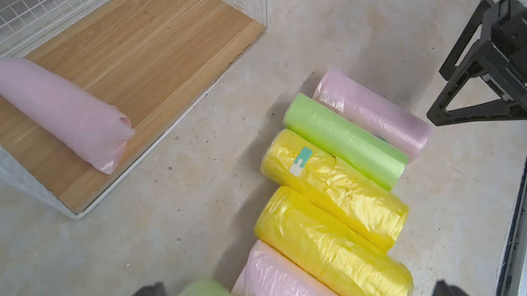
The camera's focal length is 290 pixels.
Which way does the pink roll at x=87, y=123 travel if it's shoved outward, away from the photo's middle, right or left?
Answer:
left
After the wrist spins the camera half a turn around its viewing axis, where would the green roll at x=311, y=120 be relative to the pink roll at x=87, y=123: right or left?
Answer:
left
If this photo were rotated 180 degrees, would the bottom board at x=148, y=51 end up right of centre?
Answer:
yes
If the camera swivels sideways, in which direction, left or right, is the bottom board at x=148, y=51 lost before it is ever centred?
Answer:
right
